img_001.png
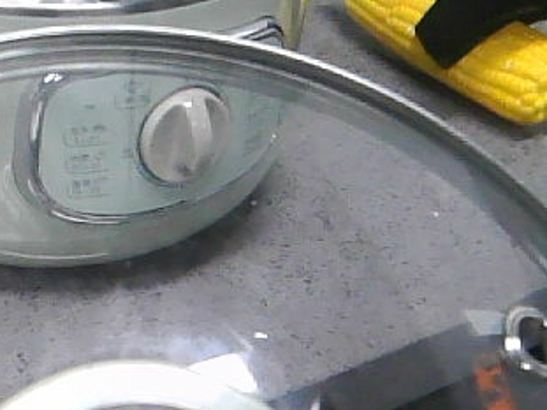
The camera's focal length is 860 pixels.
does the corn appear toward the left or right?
right

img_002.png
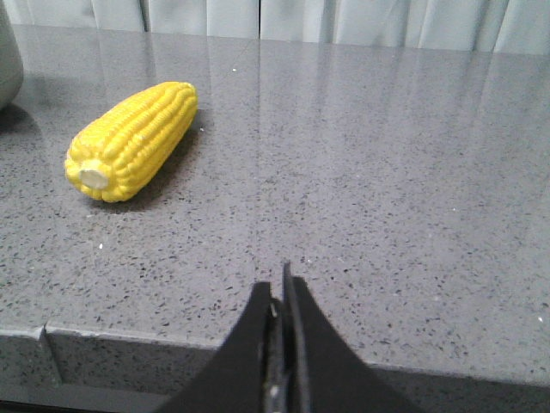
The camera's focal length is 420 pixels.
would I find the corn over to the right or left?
left

